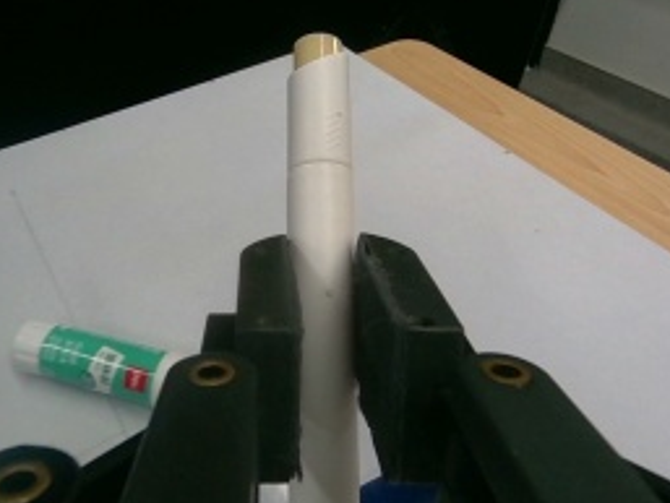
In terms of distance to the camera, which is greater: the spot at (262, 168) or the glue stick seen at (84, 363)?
The spot at (262, 168).
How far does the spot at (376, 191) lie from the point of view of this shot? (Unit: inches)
14.4in.
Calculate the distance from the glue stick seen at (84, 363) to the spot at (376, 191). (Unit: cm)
20.6cm.
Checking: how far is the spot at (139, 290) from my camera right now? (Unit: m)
0.297m.
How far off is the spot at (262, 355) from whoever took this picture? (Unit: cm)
7.5cm.
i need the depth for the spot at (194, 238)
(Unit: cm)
32.7cm.
